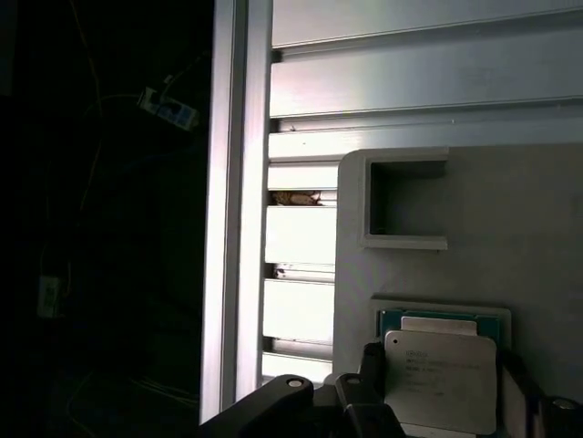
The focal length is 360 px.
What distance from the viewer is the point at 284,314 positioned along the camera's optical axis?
0.571 feet

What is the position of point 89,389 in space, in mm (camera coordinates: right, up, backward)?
(-662, -539, -1182)

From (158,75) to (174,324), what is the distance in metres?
0.79

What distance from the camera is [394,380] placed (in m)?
0.16

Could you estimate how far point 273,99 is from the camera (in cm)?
18.4

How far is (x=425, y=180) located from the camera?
15.4 centimetres

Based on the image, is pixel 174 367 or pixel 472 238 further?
pixel 174 367

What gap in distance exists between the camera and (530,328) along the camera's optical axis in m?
0.14

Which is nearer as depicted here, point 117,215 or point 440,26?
point 440,26

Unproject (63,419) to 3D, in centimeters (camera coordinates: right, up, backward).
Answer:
(-76.8, -65.4, -121.1)

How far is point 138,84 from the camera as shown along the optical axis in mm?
1171

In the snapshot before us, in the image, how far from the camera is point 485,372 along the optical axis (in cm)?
15.1

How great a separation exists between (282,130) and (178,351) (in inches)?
41.38

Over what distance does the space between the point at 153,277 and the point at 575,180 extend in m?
1.14

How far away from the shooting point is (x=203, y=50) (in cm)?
109.9

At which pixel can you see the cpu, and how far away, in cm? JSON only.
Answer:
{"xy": [440, 375], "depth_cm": 15.6}

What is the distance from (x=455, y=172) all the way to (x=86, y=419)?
1433mm
